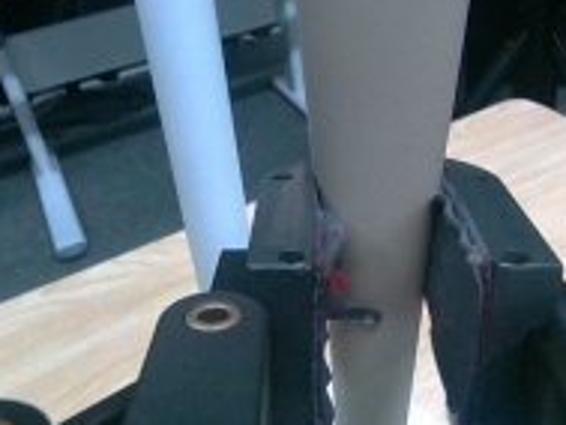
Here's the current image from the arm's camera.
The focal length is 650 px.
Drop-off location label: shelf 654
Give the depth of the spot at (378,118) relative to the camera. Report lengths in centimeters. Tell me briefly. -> 8.1 cm or so.
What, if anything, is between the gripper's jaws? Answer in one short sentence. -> A tan or beige cylinder is between the gripper's jaws.
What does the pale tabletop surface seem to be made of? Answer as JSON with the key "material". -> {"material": "wood or wood-effect laminate"}
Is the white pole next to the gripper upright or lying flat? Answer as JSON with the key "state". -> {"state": "upright"}
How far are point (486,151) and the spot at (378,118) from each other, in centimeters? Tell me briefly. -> About 52.4 cm, straight-line.
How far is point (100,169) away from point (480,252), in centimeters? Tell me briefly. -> Around 175.0 cm.
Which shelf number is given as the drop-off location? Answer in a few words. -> Shelf 654
